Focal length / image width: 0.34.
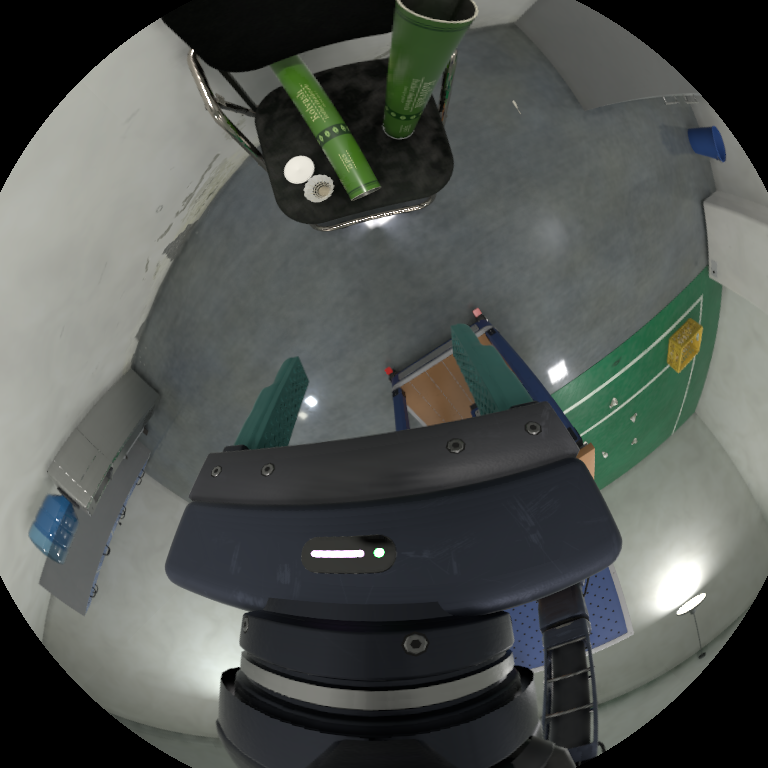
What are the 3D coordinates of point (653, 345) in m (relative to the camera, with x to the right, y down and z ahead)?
(2.089, -0.298, 1.204)

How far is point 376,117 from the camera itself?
0.35 metres

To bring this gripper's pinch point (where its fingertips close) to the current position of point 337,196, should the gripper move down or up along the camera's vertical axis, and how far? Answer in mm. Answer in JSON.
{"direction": "up", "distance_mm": 404}

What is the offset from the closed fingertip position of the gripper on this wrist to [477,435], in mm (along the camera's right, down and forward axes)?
(28, 30, -92)

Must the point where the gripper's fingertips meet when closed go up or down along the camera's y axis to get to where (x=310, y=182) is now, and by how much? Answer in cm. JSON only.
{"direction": "up", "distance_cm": 38.3}

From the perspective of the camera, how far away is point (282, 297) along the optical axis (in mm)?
1052

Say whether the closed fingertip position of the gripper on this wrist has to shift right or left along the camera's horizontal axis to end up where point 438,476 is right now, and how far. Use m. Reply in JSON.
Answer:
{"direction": "right", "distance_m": 0.017}

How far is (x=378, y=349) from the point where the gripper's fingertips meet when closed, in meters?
1.09

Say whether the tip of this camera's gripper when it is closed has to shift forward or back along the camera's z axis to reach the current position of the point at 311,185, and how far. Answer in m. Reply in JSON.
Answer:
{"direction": "forward", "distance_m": 0.252}

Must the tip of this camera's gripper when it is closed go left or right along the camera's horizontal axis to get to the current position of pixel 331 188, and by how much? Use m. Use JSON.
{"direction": "left", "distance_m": 0.100}

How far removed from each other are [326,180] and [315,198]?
0.04 meters

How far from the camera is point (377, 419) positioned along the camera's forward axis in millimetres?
1501

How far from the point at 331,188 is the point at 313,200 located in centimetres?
4.4

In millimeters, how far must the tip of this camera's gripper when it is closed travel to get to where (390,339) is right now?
1066

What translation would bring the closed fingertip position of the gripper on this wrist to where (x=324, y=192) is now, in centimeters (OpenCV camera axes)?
(-12.4, -39.7, 29.1)

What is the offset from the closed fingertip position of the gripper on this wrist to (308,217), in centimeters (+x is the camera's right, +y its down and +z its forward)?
(-16.9, -36.7, 34.3)

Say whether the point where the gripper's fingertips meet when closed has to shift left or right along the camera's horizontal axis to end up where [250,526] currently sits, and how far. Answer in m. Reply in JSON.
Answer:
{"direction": "left", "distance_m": 0.026}

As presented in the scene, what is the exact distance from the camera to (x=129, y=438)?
100.8 centimetres

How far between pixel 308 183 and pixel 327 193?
0.06m

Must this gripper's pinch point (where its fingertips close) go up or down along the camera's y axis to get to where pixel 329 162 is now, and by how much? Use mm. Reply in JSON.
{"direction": "up", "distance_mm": 474}
